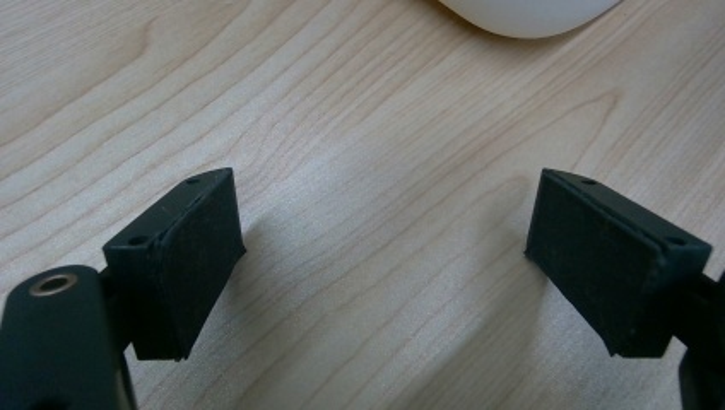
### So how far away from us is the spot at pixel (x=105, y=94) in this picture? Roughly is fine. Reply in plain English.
The spot at pixel (x=105, y=94) has a depth from the camera of 5 inches.

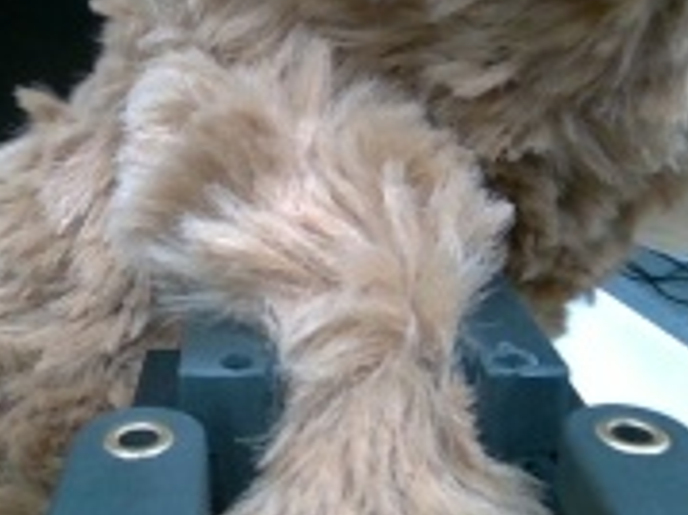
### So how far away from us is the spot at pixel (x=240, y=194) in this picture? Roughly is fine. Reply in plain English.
The spot at pixel (x=240, y=194) has a depth from the camera of 3 inches.

